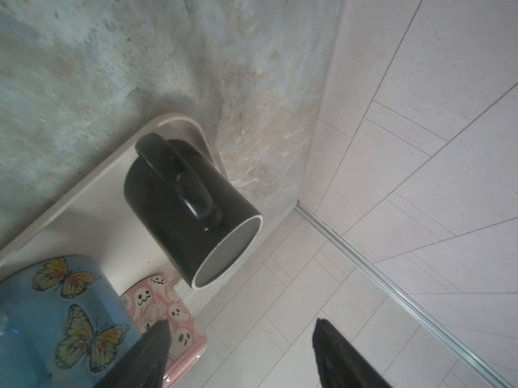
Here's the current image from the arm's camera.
Q1. If the pale-blue glazed mug at [53, 328] swapped spots with whatever lies at the centre of the frame, would the centre item head right or left?
A1. left

Q2. If crop_x is updated from the pale-blue glazed mug at [53, 328]'s center x to the handle at [159, 154]'s center x, does the crop move toward the left or right?
A2. right

Q3. Looking at a transparency of this image from the side where it reads correctly, is the handle at [159, 154] to the left or right?
A3. left

